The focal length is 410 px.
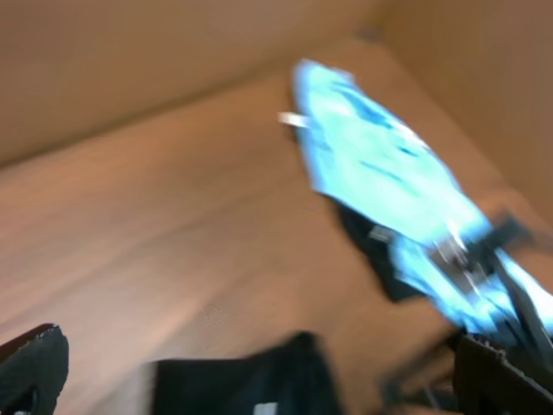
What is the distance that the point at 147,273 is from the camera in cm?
46.0

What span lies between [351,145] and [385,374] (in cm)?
32.9

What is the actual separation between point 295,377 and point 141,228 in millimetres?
244

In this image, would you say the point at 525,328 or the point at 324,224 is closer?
the point at 525,328

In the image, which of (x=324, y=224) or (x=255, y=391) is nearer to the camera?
(x=255, y=391)

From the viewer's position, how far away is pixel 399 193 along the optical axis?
24.78 inches

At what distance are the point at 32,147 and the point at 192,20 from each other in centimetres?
23.9

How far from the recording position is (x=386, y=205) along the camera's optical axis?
0.609 m

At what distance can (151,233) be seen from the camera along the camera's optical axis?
48.3 cm

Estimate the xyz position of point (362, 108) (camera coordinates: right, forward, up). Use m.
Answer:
(0.138, 0.662, 0.159)

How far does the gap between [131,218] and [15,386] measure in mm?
426

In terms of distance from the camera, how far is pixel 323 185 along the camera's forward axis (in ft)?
1.963

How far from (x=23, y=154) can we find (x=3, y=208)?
69 mm

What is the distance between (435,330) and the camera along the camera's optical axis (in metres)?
0.567

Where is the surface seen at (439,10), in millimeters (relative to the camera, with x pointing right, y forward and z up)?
(292, 736, 354)

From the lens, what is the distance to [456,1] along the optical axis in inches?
27.95

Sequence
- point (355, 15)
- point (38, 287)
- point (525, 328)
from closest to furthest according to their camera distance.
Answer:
point (525, 328) < point (38, 287) < point (355, 15)

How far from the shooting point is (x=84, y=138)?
1.663 ft

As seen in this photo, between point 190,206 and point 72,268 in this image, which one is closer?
point 72,268

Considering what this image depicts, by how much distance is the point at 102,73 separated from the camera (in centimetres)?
44.0

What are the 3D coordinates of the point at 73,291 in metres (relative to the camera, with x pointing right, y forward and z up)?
(-0.215, 0.423, -0.088)

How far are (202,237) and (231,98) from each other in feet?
0.784

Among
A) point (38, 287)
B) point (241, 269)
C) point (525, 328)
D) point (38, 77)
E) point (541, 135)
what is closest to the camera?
point (525, 328)
